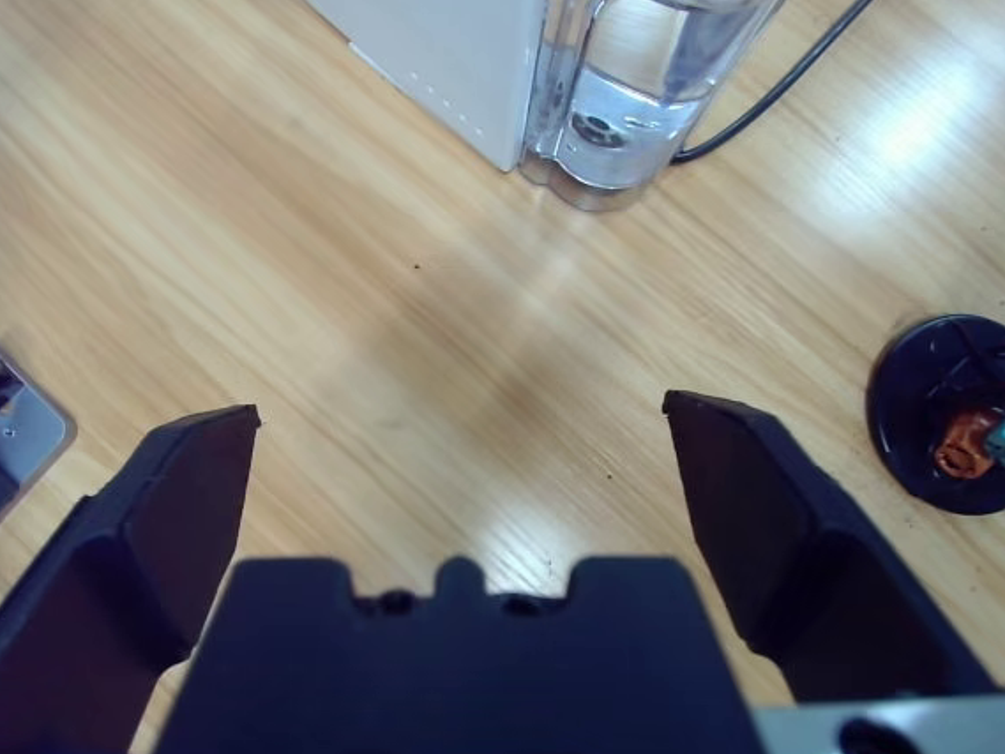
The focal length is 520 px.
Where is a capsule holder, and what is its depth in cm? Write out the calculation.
Pixel: (947, 415)
Endpoints: (936, 316), (936, 505)
Span in pixels = 505 - 316 = 189 px
True span ≈ 10.4 cm
Distance = focal length · true span / span in pixels = 520 · 10.4 / 189 = 28.6 cm
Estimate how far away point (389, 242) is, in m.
0.301
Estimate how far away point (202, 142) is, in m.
0.307
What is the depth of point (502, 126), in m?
0.265
